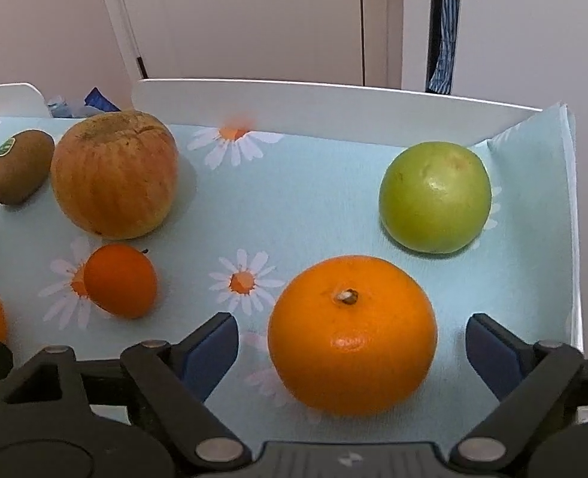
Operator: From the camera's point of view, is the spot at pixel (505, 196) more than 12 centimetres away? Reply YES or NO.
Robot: YES
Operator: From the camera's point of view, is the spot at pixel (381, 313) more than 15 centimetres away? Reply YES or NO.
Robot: NO
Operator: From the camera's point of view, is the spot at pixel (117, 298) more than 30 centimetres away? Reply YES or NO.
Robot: NO
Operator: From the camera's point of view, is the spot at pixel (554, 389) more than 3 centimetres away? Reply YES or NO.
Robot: YES
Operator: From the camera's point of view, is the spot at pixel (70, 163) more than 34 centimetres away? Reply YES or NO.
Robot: NO
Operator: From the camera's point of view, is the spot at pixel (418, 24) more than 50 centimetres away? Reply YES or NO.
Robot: NO
